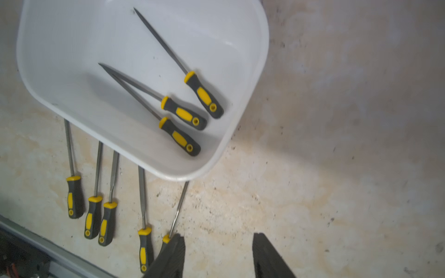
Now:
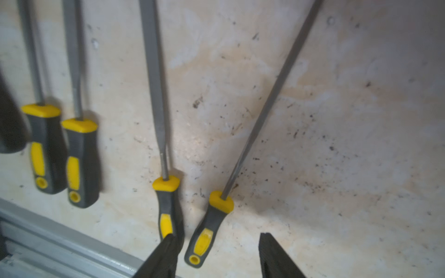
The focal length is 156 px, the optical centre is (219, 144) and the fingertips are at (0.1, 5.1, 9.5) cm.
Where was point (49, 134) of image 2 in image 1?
[96, 209]
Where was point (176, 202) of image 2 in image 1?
[149, 241]
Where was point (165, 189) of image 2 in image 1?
[144, 233]
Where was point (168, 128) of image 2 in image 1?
[146, 204]
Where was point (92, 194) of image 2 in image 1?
[109, 239]
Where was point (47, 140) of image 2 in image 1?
[94, 212]
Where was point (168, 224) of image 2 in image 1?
[144, 254]
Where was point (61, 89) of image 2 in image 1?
[105, 189]
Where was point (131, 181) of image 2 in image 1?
[128, 231]
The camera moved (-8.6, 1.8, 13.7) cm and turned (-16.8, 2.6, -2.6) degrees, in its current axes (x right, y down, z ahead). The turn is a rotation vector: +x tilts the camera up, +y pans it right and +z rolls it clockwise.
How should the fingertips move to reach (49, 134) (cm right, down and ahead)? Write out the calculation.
In image 1: (96, 209)
Lens distortion: small
Corrected for the turn = (96, 209) rotated by (16.8, -2.6, 2.6) degrees = (92, 156)
Shift in x = 92 − 49 = 43 px
Pixels from centre = 92 − 219 = -127 px
Depth = (focal length × move right − pixels from centre × move ahead) / shift = (156 × (-8.6) − (-127) × 13.7) / 43 = (-1341.6 − (-1739.9)) / 43 = 398.3 / 43 = 9.3 cm
Right of the camera = (x − centre x) × depth / focal length = (49 − 219) × 9.3 / 156 = -10.1 cm
Down from the camera = (y − centre y) × depth / focal length = (134 − 144) × 9.3 / 156 = -0.6 cm
Offset = (right, down, depth) − fingertips = (-10.1, -0.6, 9.3) − (0.1, 5.1, 9.5) = (-10.2, -5.7, -0.2) cm
Would the fingertips close on that exact spot? no
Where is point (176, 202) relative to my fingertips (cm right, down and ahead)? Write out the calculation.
In image 1: (149, 241)
Lens distortion: small
Corrected for the turn = (149, 241) rotated by (16.8, -2.6, 2.6) degrees = (146, 184)
Shift in x = 146 − 176 = -30 px
Pixels from centre = 146 − 219 = -73 px
Depth = (focal length × move right − pixels from centre × move ahead) / shift = (156 × (-8.6) − (-73) × 13.7) / (-30) = (-1341.6 − (-1000.1)) / (-30) = -341.5 / (-30) = 11.4 cm
Right of the camera ≈ -3.1 cm
Down from the camera ≈ 3.9 cm
Offset = (right, down, depth) − fingertips = (-3.1, 3.9, 11.4) − (0.1, 5.1, 9.5) = (-3.2, -1.2, 1.9) cm
Would the fingertips close on that exact spot? no
